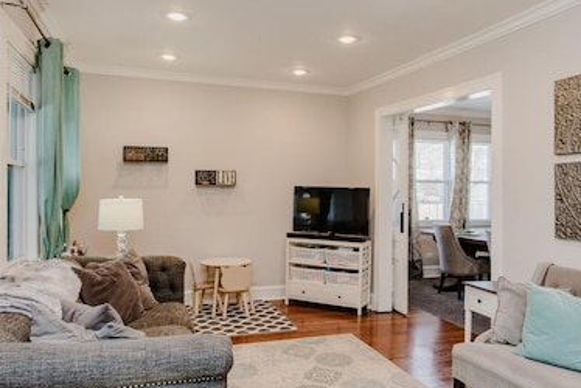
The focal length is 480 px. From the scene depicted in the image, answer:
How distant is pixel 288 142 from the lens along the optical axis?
5697mm

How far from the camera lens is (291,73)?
5.14 meters

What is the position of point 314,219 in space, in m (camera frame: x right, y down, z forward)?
(0.28, 0.29, 5.50)

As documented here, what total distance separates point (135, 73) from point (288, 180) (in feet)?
6.71

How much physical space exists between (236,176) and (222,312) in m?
1.53

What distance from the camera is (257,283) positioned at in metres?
5.63

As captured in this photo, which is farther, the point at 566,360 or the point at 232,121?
the point at 232,121

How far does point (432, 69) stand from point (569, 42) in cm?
147

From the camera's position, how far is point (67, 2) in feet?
10.7

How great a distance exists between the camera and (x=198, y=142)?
5369mm

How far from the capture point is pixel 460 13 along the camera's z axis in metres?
3.23

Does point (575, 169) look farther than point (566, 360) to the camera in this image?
Yes

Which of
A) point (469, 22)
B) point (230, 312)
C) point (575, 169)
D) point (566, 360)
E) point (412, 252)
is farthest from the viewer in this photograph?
point (412, 252)

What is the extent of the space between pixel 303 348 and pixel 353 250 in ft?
4.70

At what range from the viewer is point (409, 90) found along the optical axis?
462 centimetres

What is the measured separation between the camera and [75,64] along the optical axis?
490 centimetres

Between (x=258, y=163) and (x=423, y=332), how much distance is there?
258 cm

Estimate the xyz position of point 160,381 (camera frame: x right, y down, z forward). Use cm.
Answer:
(-45, 65, 169)

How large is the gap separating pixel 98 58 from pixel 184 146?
1214 mm

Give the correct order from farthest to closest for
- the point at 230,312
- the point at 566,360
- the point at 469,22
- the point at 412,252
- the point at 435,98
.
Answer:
the point at 412,252, the point at 230,312, the point at 435,98, the point at 469,22, the point at 566,360

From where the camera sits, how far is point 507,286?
111 inches

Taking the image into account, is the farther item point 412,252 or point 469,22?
point 412,252

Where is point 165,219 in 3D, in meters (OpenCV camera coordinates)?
(-1.35, 0.28, 5.26)
